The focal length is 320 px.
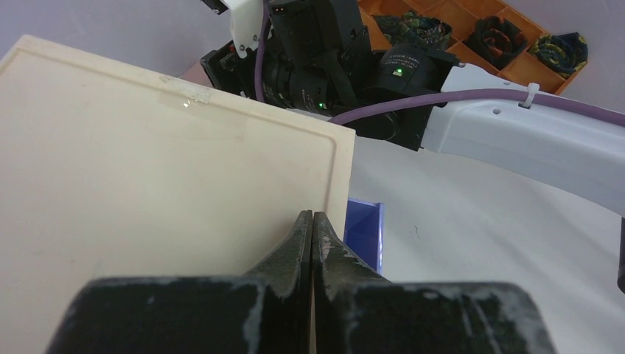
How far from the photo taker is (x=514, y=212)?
448 millimetres

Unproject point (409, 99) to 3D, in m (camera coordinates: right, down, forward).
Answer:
(0.066, -0.057, 0.229)

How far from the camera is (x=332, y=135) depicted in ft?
0.576

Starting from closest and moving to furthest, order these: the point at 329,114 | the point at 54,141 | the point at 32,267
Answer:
the point at 32,267 → the point at 54,141 → the point at 329,114

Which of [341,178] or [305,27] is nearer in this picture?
[341,178]

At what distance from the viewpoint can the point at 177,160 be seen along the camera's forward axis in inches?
6.42

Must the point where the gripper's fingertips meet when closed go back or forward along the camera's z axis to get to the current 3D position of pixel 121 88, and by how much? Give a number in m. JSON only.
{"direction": "forward", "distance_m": 0.025}

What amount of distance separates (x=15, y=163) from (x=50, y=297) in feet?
0.229

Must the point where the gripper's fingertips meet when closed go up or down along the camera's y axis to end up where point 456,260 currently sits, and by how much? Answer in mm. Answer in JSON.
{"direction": "down", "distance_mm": 86}

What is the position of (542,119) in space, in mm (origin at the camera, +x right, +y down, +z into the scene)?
(153, -40, 215)

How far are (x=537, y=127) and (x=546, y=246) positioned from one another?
0.301 meters

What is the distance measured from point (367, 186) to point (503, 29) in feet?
1.194

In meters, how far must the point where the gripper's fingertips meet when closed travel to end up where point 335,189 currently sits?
0.022

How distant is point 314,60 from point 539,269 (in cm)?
39.9

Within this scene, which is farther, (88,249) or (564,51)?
(564,51)

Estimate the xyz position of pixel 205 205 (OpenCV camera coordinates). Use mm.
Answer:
(-55, 13, 157)

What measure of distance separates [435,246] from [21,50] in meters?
0.422

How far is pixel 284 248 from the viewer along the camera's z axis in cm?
9.8

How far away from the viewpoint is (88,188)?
0.508ft

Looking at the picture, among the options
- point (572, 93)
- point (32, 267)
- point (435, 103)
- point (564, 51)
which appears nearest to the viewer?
point (32, 267)

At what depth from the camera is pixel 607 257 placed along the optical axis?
437mm

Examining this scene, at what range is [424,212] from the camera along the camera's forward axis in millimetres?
428

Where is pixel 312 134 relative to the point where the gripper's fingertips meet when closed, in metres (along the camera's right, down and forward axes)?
(-0.001, -0.042, 0.025)

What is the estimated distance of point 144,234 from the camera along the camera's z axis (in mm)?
149

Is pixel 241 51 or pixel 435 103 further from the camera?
pixel 241 51

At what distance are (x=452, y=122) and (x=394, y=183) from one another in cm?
21.1

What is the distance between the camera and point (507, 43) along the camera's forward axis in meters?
0.519
